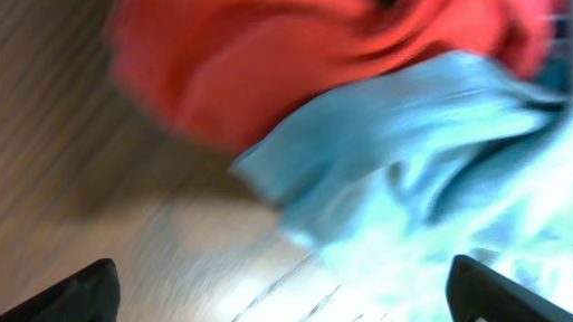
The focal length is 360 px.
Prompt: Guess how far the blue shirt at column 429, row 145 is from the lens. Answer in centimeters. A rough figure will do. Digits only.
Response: 11

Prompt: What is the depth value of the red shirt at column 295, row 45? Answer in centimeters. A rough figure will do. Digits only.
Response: 12

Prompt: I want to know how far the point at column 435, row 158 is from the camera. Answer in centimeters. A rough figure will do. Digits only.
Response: 12

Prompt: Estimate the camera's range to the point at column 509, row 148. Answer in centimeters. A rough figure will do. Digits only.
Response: 12

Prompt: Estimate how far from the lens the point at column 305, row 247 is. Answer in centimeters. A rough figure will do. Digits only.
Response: 15

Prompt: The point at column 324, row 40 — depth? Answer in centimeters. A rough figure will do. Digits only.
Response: 12

